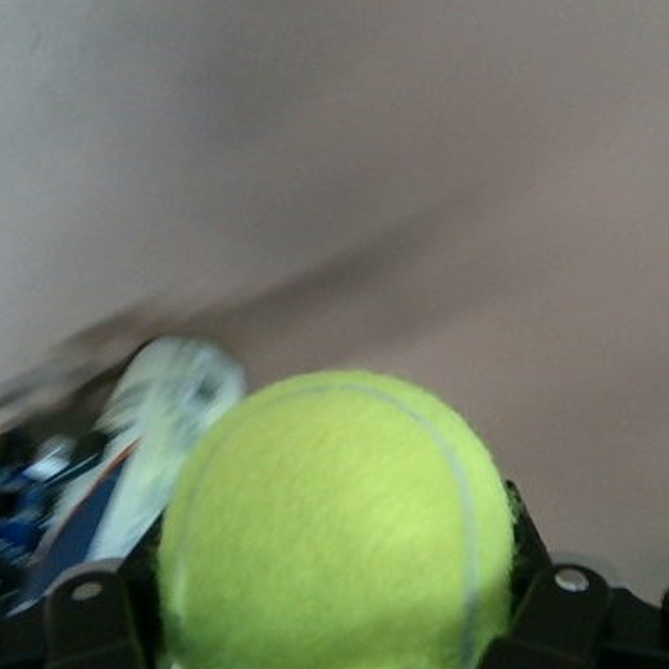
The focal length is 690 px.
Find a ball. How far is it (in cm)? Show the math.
Position in the image: (334, 523)
Endpoints: (163, 526), (512, 526)
Apparent size = 512 − 163 = 349 px
Physical size ≈ 6.1 cm
Distance from the camera = focal length × physical size / apparent size = 690 × 6.1 / 349 = 12.1 cm
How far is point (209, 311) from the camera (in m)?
0.40
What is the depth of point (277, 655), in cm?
10.2
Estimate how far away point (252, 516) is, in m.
0.11
